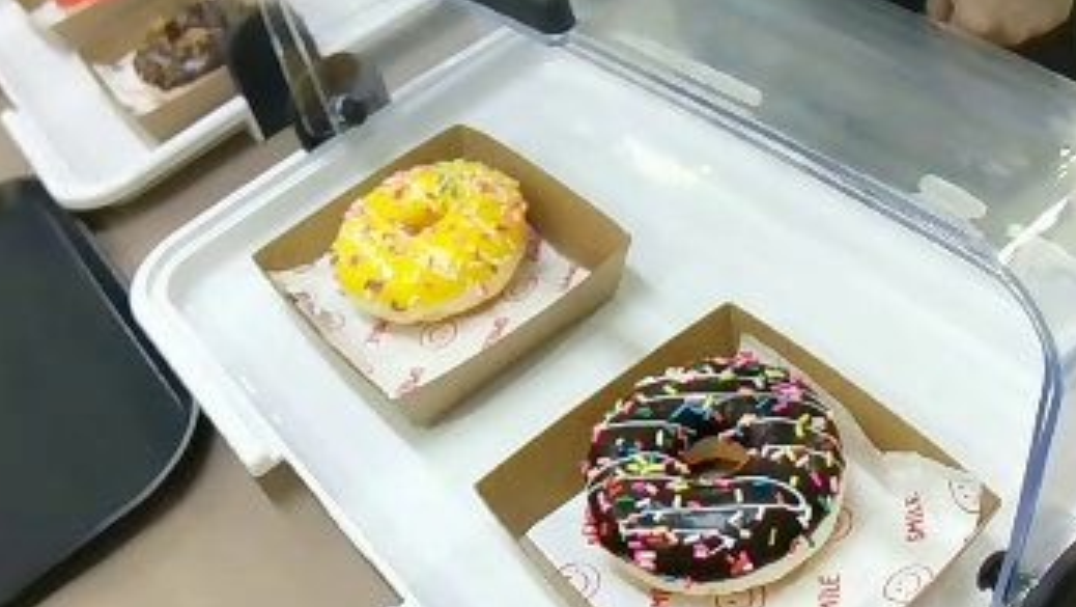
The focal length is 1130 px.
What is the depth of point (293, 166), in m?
0.593
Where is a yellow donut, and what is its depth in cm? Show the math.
Pixel: (436, 238)
Opposite edges: (333, 259), (526, 227)
Size in the image = sqrt((526 - 333)^2 + (259 - 227)^2) = 196 px
True size: about 9.2 cm
Depth = focal length * true size / size in the image = 1130 * 9.2 / 196 = 53.0 cm
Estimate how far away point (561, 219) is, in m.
0.512
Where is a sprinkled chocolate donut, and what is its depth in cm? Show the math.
Pixel: (732, 415)
Opposite edges: (586, 471), (841, 471)
Size in the image = 841 - 586 = 255 px
True size: about 8.9 cm
Depth = focal length * true size / size in the image = 1130 * 8.9 / 255 = 39.4 cm
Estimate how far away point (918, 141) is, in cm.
27.0
